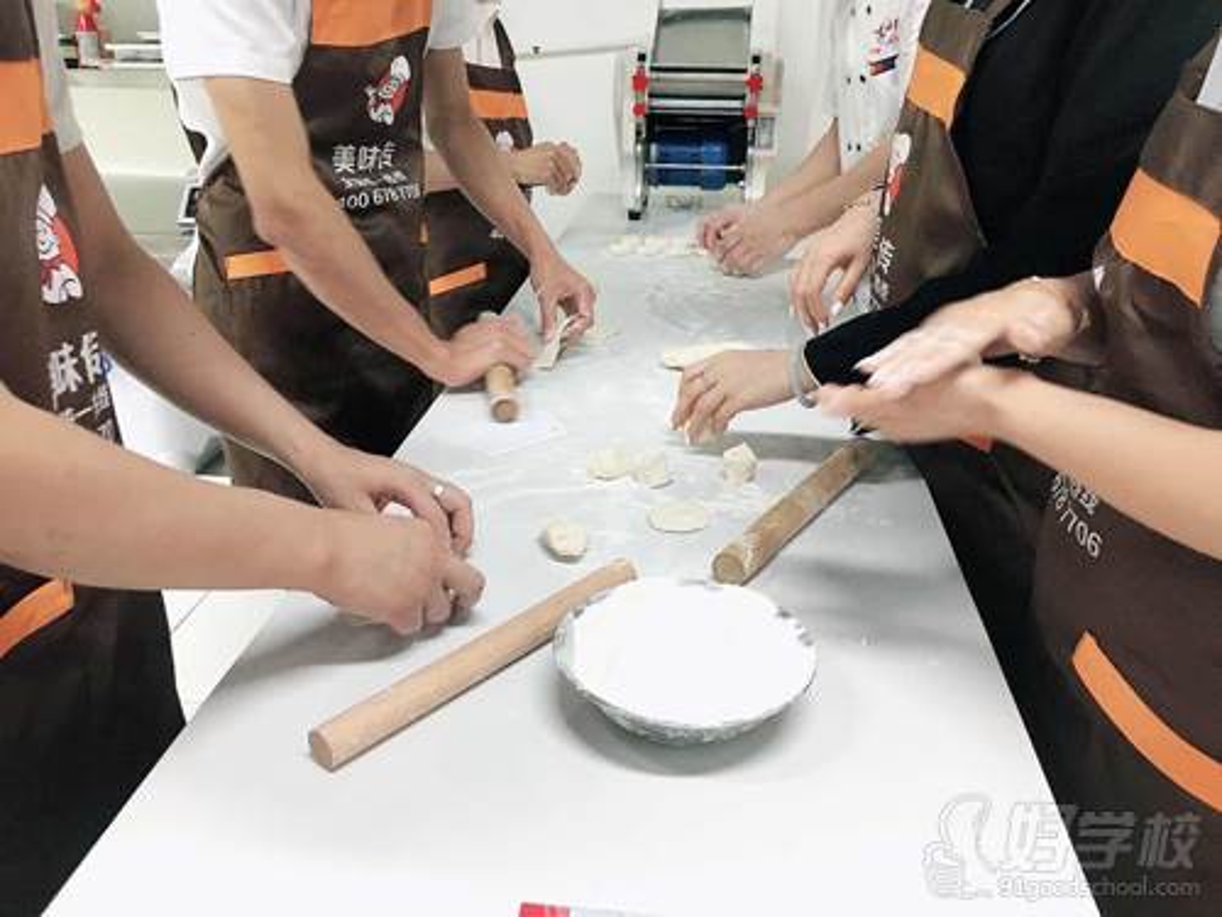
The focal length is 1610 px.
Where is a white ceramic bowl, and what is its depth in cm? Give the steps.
Position in the image: (685, 659)
Edge pixels: (553, 649), (815, 666)
Size in pixels = √((815 - 553)² + (666 - 649)²) = 263 px
True size ≈ 18.3 cm
Distance = focal length × true size / size in pixels = 1610 × 18.3 / 263 = 112.0 cm
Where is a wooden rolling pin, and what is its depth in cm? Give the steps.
Position in the image: (455, 673)
Edge pixels: (314, 756), (631, 566)
Size in pixels = √((631 - 314)² + (756 - 566)²) = 370 px
True size ≈ 25.5 cm
Distance = focal length × true size / size in pixels = 1610 × 25.5 / 370 = 111.0 cm
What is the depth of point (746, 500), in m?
1.427
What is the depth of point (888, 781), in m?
1.065
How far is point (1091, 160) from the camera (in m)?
1.227
